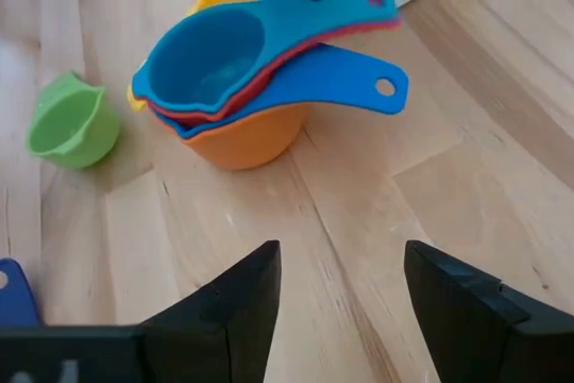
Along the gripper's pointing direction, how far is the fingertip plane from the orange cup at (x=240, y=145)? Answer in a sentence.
The approach-axis offset between the TCP and the orange cup at (x=240, y=145) is 0.094 m.
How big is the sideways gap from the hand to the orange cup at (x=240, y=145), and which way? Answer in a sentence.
I need to move sideways to line up with the orange cup at (x=240, y=145), and the move is 0.052 m left.
